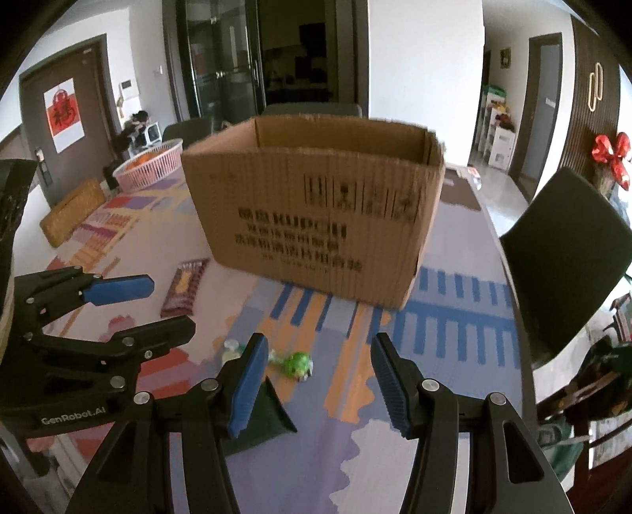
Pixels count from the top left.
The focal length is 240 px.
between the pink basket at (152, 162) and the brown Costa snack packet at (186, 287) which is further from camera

the pink basket

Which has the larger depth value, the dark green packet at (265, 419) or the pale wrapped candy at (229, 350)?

the pale wrapped candy

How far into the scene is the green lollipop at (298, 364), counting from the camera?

18.4 cm

